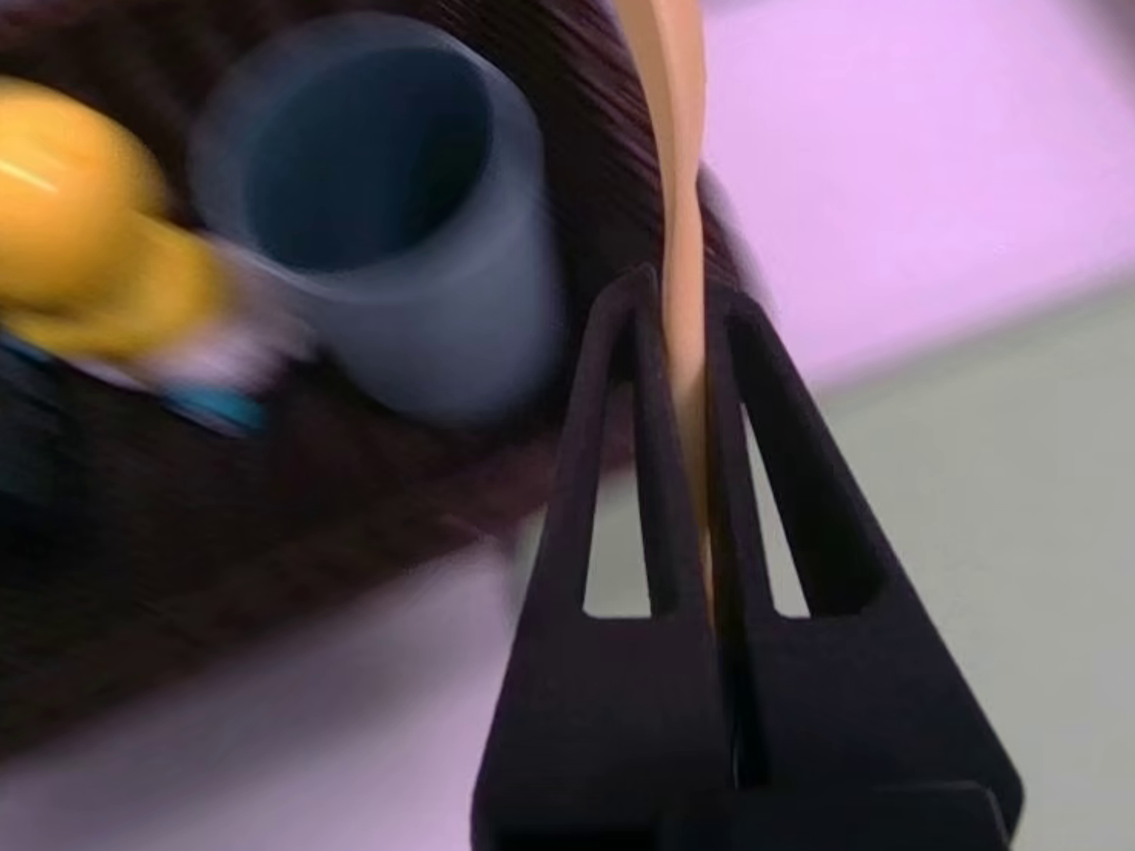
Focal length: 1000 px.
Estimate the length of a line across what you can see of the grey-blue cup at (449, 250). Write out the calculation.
Actual size: about 13.2 cm
Opposite edges: (264, 49), (556, 366)
Size in the image = sqrt((556 - 264)^2 + (366 - 49)^2) = 431 px
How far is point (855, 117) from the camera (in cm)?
36.1
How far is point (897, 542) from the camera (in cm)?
29.5
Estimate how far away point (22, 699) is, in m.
0.206
